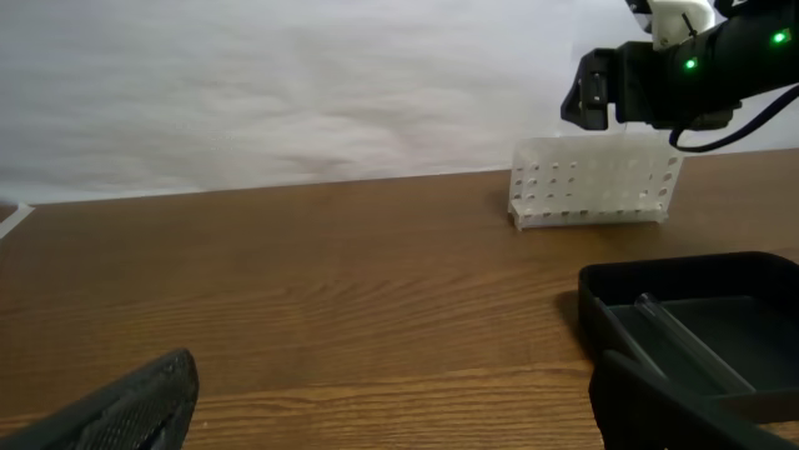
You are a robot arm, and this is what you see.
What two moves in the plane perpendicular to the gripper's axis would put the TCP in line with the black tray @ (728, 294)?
Right by 296 millimeters / down by 140 millimeters.
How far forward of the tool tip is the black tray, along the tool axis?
About 232 millimeters.
